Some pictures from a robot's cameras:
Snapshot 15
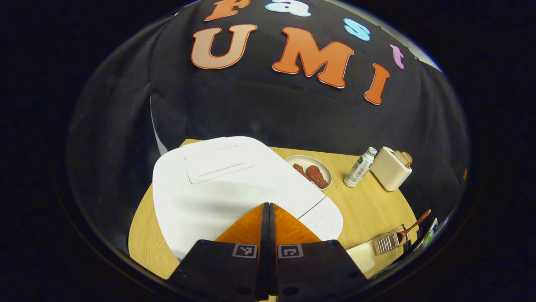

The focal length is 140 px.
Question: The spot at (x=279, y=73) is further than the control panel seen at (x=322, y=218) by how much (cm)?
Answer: My estimate is 34.1 cm.

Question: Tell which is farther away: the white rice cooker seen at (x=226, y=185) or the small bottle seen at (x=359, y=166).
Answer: The small bottle, I'd say.

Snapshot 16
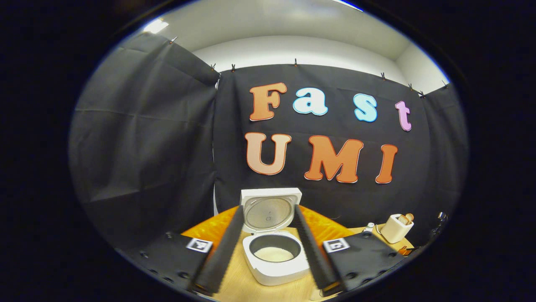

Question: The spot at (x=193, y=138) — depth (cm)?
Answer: Around 79.2 cm.

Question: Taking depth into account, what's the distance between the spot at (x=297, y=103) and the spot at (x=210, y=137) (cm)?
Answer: That's roughly 70.5 cm.

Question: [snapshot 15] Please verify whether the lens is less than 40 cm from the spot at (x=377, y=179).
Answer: No

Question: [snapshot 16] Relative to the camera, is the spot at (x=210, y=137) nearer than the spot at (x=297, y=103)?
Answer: No

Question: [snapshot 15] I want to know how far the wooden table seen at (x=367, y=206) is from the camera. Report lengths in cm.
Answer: Its depth is about 35.4 cm.

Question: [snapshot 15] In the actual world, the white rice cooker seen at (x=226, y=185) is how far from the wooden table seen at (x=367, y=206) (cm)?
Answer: About 49.3 cm, straight-line.

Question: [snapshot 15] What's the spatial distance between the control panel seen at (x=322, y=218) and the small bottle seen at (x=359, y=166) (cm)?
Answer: Estimated: 36.6 cm.

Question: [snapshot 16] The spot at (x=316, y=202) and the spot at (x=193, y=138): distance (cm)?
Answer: It comes to 95.2 cm.

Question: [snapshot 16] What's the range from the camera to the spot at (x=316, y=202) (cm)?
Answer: 78.8 cm from the camera.

